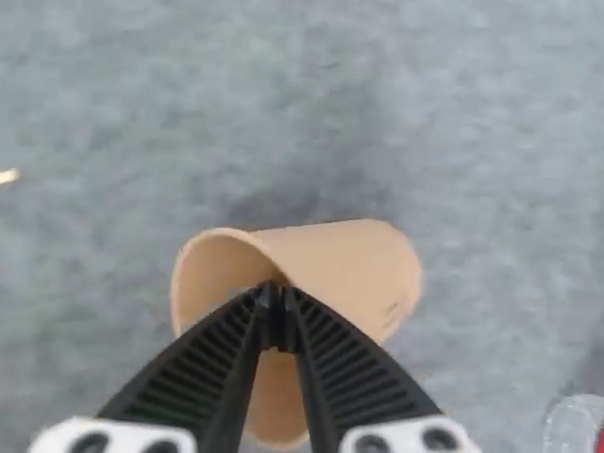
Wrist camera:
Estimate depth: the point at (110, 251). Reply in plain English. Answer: From the look of it, the point at (110, 251) is 18.0 centimetres from the camera.
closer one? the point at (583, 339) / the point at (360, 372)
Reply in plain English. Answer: Of the point at (583, 339) and the point at (360, 372), the one in front from the camera's view is the point at (360, 372).
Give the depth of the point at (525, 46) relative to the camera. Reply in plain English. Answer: In this image, the depth of the point at (525, 46) is roughly 27.8 centimetres.
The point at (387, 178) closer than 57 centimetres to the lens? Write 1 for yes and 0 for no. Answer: 1
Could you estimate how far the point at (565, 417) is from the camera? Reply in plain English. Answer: The point at (565, 417) has a depth from the camera of 25.8 centimetres.
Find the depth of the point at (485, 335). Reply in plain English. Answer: The distance from the camera to the point at (485, 335) is 24.8 centimetres.
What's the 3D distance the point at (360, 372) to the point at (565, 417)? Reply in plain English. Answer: The point at (565, 417) lies at a distance from the point at (360, 372) of about 23.7 centimetres.
